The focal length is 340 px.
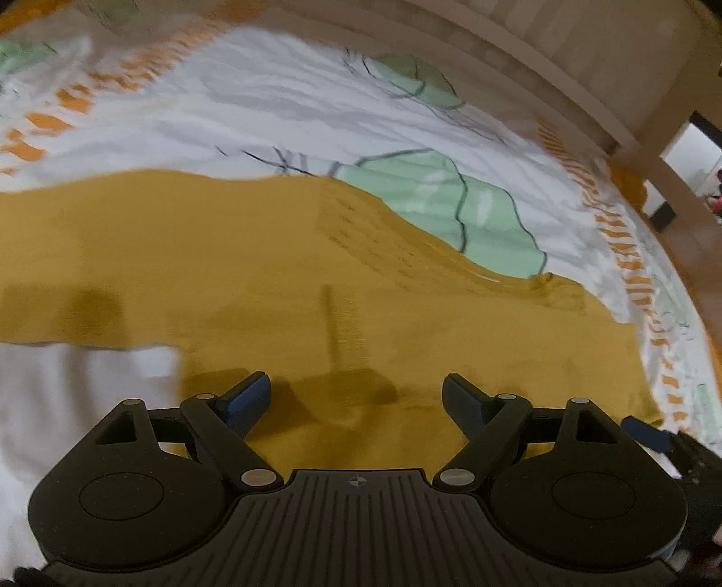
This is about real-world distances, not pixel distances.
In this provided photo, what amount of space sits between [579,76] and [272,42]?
932 millimetres

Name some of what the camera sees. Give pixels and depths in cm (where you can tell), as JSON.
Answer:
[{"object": "wooden post", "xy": [650, 149]}, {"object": "sweater", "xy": [225, 262], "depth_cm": 17.7}]

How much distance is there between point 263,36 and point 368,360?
59.0 centimetres

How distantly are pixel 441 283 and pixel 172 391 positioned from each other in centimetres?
18.5

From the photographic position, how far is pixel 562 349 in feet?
0.787

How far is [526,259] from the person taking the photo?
294 mm

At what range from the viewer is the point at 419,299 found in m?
0.216

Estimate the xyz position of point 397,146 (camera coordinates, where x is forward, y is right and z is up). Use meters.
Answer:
(0.322, 0.043, 0.163)

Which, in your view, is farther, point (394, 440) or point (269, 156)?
point (269, 156)

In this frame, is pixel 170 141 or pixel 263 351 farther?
pixel 170 141

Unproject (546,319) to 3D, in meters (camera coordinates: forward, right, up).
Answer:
(0.255, 0.163, -0.014)

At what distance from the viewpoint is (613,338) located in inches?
10.95

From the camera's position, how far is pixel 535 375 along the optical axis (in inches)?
8.40

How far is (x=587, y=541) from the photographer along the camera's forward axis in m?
0.036

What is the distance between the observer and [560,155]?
62.8cm

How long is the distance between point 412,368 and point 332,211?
0.404ft

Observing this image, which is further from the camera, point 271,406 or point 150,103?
point 150,103

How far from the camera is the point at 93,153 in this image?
0.183m
